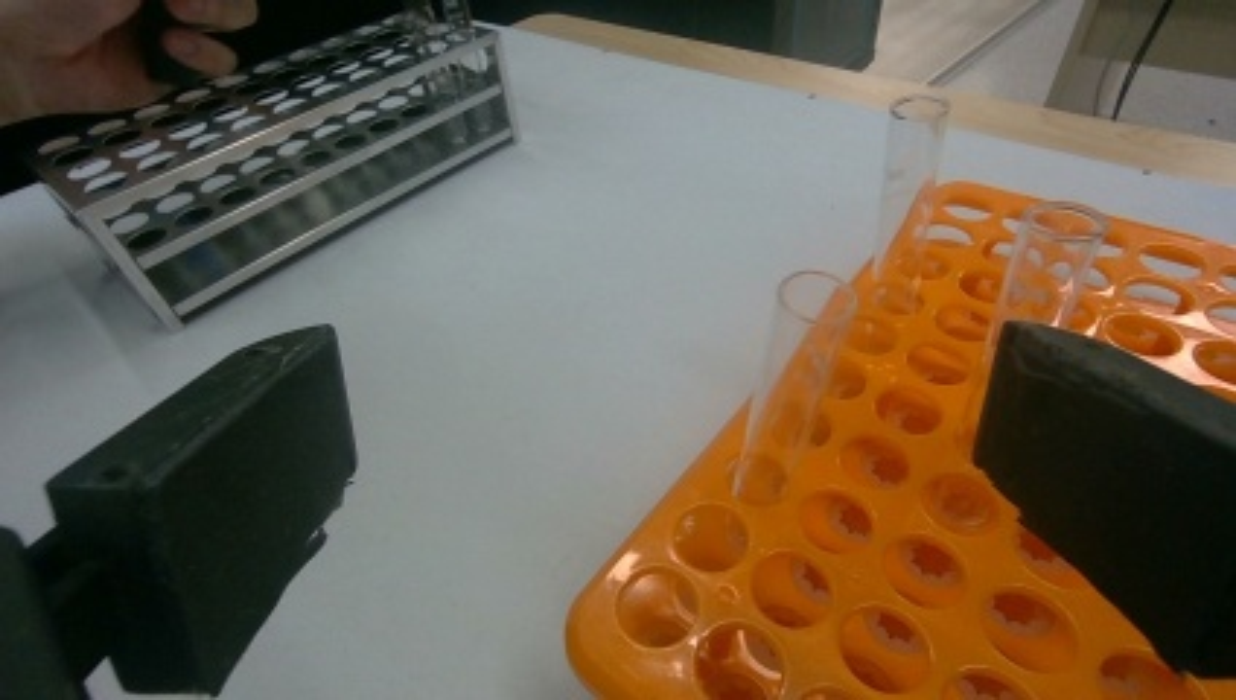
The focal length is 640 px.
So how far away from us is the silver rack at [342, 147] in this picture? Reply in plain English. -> In this image, the depth of the silver rack at [342, 147] is roughly 36.7 cm.
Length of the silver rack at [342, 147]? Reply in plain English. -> At its longest, the silver rack at [342, 147] measures roughly 24.1 cm.
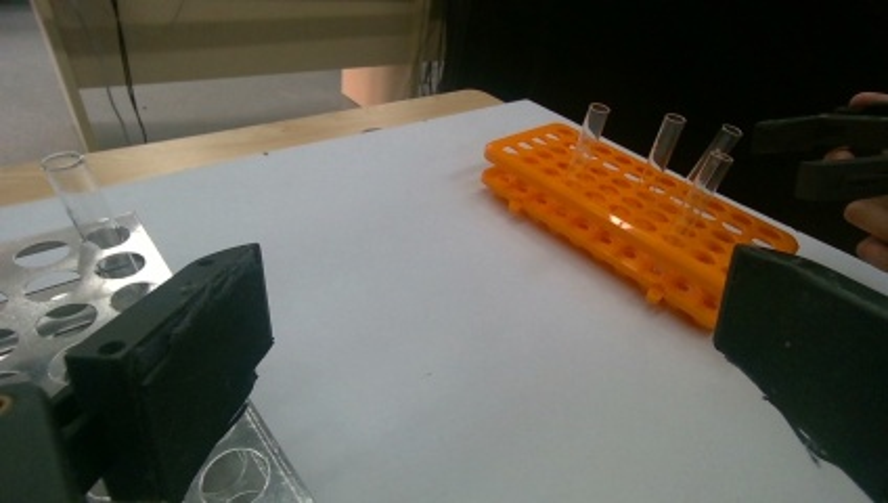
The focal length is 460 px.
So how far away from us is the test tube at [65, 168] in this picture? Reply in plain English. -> In this image, the depth of the test tube at [65, 168] is roughly 18.3 cm.
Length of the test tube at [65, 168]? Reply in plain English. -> At its longest, the test tube at [65, 168] measures roughly 4.4 cm.
